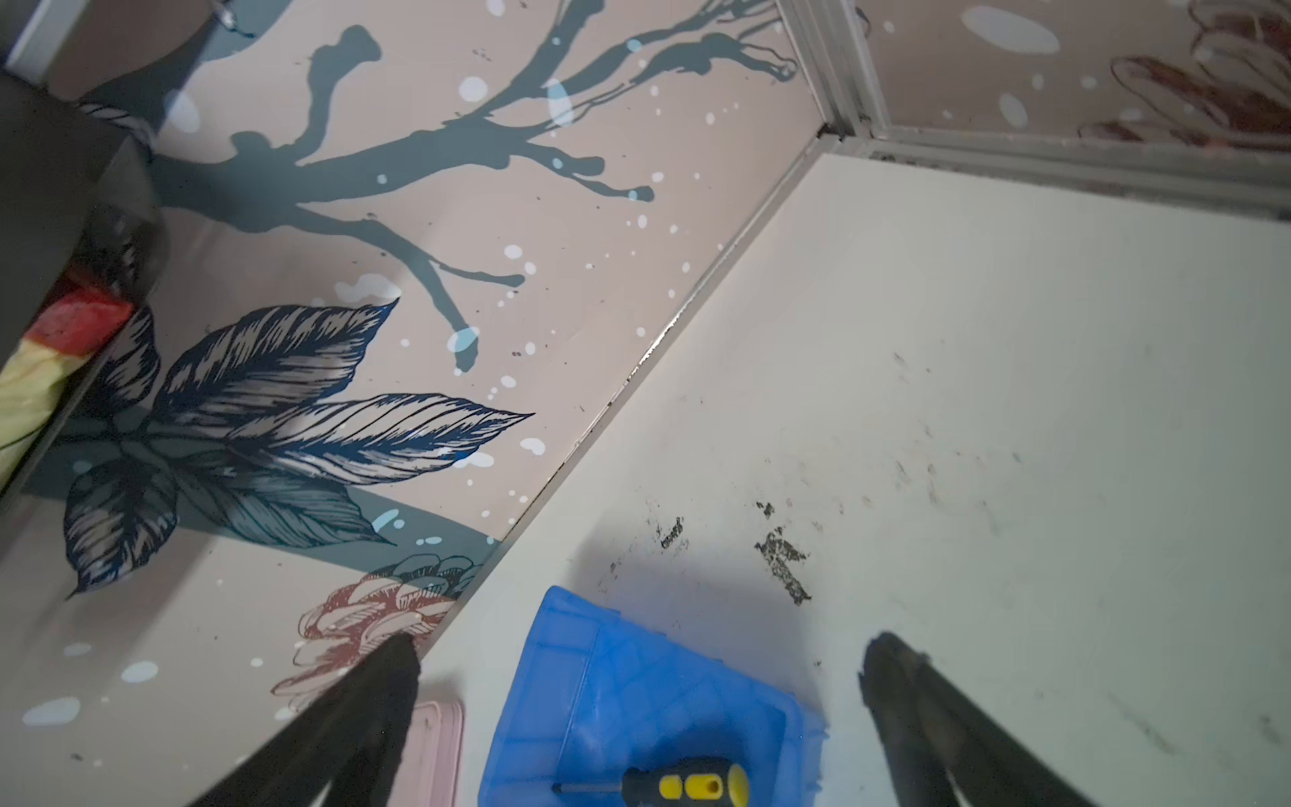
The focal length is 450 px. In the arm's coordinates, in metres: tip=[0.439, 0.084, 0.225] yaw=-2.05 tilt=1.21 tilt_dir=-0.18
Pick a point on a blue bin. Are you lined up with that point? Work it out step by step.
Blue bin: at (616, 701)
Where the gripper would land if lowered straight down: (894, 713)
Offset right in the image ≈ -0.181 m
Offset up in the image ≈ 0.014 m
Image right, in the arm's axes = (cos(yaw), sin(yaw)) = (cos(-2.05), sin(-2.05)) = (-0.461, -0.887)
Image up, in the arm's axes = (-sin(yaw), cos(yaw)) = (0.887, -0.461)
Move = offset right × image right + offset up × image up = -0.181 × (-0.461, -0.887) + 0.014 × (0.887, -0.461) = (0.096, 0.154) m
New position = tip + move = (0.439, 0.084) + (0.096, 0.154) = (0.535, 0.238) m
Length of the move = √(0.096² + 0.154²) = 0.181 m
Lined up (within 0.02 m)? 0.181 ≥ 0.02, so no
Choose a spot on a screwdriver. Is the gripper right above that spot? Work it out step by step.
Screwdriver: at (706, 780)
Where the gripper would land if lowered straight down: (894, 713)
Offset right in the image ≈ -0.097 m
Offset up in the image ≈ -0.026 m
Image right, in the arm's axes = (cos(yaw), sin(yaw)) = (cos(-2.05), sin(-2.05)) = (-0.461, -0.887)
Image up, in the arm's axes = (-sin(yaw), cos(yaw)) = (0.887, -0.461)
Move = offset right × image right + offset up × image up = -0.097 × (-0.461, -0.887) + (-0.026) × (0.887, -0.461) = (0.022, 0.098) m
New position = tip + move = (0.439, 0.084) + (0.022, 0.098) = (0.461, 0.182) m
Length of the move = √(0.022² + 0.098²) = 0.100 m
Lined up (within 0.02 m)? 0.100 ≥ 0.02, so no
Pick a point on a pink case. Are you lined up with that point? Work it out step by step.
Pink case: at (432, 746)
Where the gripper would land if lowered straight down: (894, 713)
Offset right in the image ≈ -0.363 m
Offset up in the image ≈ -0.008 m
Image right, in the arm's axes = (cos(yaw), sin(yaw)) = (cos(-2.05), sin(-2.05)) = (-0.461, -0.887)
Image up, in the arm's axes = (-sin(yaw), cos(yaw)) = (0.887, -0.461)
Move = offset right × image right + offset up × image up = -0.363 × (-0.461, -0.887) + (-0.008) × (0.887, -0.461) = (0.160, 0.326) m
New position = tip + move = (0.439, 0.084) + (0.160, 0.326) = (0.599, 0.410) m
Length of the move = √(0.160² + 0.326²) = 0.363 m
Lined up (within 0.02 m)? 0.363 ≥ 0.02, so no
